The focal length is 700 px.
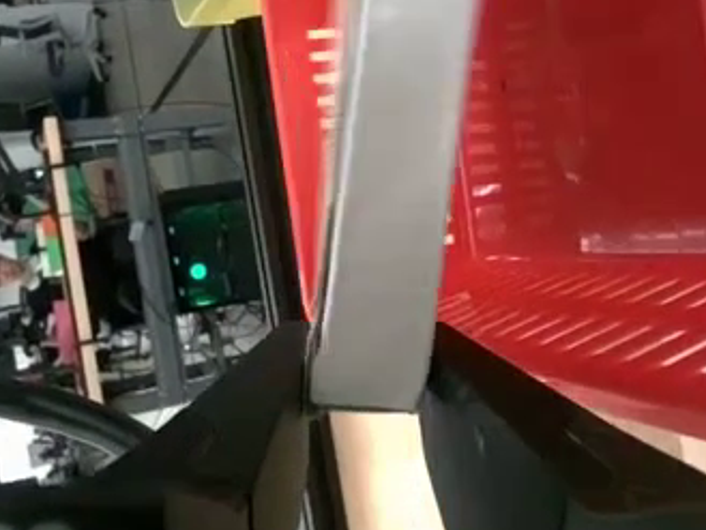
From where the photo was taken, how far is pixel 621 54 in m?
0.167

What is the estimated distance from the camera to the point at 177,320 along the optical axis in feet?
8.187

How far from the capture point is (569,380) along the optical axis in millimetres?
115

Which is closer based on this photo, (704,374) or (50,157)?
(704,374)

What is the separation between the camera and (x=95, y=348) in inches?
104.49

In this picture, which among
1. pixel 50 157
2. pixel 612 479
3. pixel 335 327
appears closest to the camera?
pixel 612 479

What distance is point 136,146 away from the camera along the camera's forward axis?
2.594m

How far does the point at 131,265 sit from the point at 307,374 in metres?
2.717

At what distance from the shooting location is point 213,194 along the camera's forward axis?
2560 mm

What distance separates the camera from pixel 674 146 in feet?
0.523

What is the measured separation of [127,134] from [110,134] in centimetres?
6.5

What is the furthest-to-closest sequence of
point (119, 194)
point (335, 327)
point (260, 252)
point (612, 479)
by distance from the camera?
point (119, 194)
point (260, 252)
point (335, 327)
point (612, 479)

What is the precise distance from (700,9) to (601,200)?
0.051 m

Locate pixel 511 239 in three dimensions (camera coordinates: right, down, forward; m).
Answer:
(0.048, -0.008, 0.216)

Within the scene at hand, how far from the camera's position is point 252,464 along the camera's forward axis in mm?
64

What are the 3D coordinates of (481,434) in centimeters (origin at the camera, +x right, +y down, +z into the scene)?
(1.4, 1.9, 8.0)

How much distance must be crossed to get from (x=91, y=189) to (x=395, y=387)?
8.980 ft

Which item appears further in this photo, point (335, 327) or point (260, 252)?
point (260, 252)

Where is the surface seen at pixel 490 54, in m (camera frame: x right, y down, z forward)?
(0.041, -0.063, 0.208)

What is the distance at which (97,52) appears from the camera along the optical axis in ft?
16.117

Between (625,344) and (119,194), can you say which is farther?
(119,194)

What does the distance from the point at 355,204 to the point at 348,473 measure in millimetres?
303
